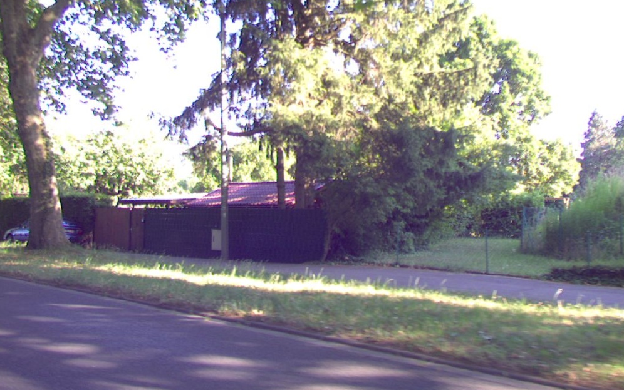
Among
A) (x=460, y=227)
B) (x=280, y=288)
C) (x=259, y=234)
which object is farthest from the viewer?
(x=460, y=227)

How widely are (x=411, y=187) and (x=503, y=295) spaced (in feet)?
21.2

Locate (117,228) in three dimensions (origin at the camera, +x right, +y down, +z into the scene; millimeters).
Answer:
(-7991, 1357, 26056)

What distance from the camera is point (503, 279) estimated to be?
14258mm

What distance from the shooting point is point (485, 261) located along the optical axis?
1828cm

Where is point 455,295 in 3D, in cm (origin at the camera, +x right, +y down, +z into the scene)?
(243, 164, 1048)

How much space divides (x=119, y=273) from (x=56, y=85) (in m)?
14.3

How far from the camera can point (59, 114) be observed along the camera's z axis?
71.2 ft

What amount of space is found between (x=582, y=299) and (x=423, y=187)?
22.9ft

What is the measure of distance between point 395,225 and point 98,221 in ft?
44.4

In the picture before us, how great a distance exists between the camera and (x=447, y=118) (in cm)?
1912

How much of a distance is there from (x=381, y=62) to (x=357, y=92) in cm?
128

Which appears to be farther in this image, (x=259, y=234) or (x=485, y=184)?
(x=259, y=234)

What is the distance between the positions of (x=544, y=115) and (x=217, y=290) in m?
32.6

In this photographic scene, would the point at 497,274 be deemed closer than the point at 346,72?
Yes

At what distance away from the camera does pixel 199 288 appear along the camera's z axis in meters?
10.1

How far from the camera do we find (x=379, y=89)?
18.1 metres

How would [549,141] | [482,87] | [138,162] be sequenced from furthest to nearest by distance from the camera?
1. [549,141]
2. [138,162]
3. [482,87]

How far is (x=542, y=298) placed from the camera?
10.9m

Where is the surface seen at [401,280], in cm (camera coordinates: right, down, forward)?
(197, 182, 1368)

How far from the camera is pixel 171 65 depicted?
66.1 ft

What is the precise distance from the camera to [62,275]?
1116cm

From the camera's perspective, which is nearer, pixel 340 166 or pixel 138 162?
pixel 340 166
